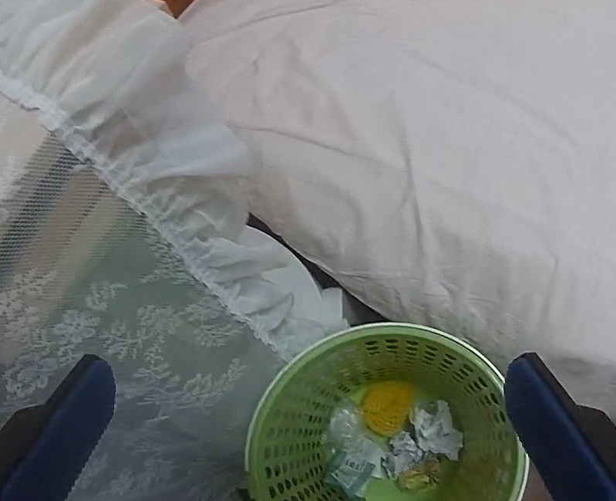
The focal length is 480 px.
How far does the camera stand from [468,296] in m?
0.495

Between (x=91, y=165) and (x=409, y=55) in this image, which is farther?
(x=409, y=55)

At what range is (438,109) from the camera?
1.797ft

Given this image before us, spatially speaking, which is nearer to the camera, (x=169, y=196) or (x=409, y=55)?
(x=169, y=196)

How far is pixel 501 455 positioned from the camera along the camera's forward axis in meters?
0.433

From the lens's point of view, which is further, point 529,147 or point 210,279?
point 529,147

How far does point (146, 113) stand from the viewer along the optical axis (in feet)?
0.878

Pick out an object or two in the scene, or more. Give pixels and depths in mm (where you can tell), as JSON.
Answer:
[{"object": "yellow ball", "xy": [386, 401], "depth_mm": 654}, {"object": "pink sheet", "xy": [540, 64], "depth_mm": 545}, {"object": "clear plastic bag", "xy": [345, 424]}, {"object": "green mesh basket", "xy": [302, 496]}]

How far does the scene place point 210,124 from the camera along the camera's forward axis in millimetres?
311

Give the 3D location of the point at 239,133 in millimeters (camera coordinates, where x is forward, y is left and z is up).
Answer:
(601, 89, 151)

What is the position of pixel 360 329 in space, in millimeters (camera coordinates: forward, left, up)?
(450, -50, -75)

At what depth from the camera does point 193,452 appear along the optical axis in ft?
1.662

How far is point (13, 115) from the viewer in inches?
9.69

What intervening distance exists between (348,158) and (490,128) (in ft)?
0.578

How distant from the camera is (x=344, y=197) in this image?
0.546 m

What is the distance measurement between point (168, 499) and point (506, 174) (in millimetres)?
586

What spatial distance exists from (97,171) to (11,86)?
9.2 centimetres

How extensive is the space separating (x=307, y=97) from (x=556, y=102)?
32.3cm
